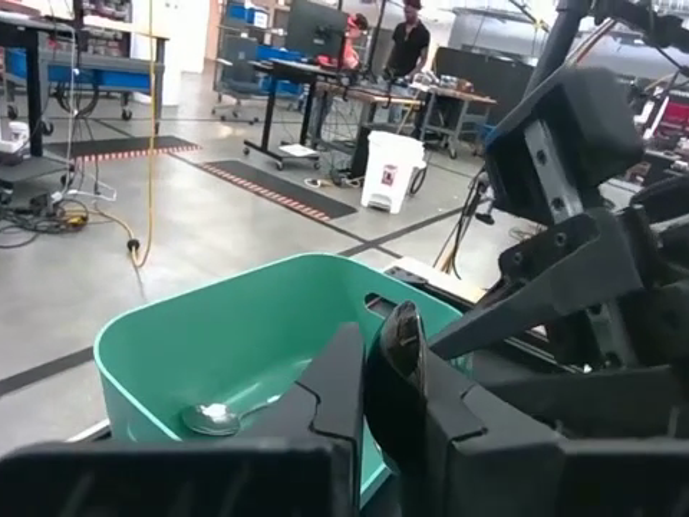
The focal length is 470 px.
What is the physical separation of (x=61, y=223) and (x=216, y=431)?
252.9 centimetres

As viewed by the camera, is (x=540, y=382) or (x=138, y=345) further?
(x=138, y=345)

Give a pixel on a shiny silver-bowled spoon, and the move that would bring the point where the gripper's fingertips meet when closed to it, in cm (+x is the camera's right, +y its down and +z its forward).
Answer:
(214, 418), offset (-11.5, 11.4, 27.3)

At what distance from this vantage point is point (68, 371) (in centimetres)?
152.4

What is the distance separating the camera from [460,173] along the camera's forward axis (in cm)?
554.4

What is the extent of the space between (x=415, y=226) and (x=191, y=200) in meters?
1.706

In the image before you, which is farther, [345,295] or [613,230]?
[345,295]

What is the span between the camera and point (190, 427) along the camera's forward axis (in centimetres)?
36.7

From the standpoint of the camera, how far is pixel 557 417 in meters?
0.151

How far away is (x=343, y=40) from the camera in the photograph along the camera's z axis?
4161mm

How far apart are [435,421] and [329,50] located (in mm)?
4531

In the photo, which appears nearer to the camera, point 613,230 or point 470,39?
point 613,230

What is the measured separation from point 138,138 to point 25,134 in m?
1.230

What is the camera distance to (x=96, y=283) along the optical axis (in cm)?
204.5

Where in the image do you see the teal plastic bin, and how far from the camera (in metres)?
[237,345], 0.421 metres

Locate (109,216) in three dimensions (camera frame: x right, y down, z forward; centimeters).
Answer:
(-139.5, -25.2, 270.5)

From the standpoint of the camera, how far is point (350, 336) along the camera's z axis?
0.098 metres

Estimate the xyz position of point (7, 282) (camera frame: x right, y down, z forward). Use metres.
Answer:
(-1.427, 0.100, 1.902)

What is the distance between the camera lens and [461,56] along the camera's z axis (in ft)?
18.209
